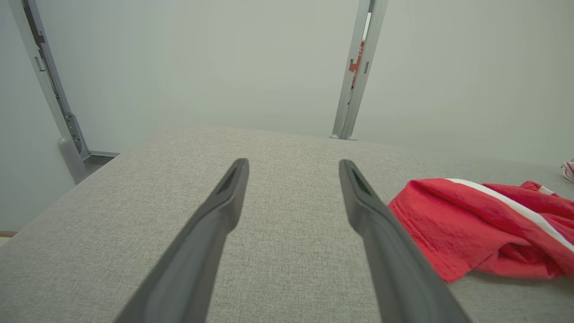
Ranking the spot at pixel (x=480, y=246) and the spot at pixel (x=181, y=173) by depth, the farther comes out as the spot at pixel (x=181, y=173).
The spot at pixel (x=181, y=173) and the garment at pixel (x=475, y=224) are 14.2 inches apart.
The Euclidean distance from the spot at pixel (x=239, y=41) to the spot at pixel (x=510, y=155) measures 42.8 inches.
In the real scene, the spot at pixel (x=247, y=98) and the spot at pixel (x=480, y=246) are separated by 27.3 inches, point to point.
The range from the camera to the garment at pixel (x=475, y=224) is 8.3 inches.
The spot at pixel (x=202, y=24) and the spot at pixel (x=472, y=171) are 30.3 inches apart.
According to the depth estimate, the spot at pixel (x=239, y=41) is 26.1 inches from the camera.
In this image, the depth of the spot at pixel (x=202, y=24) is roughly 25.3 inches.
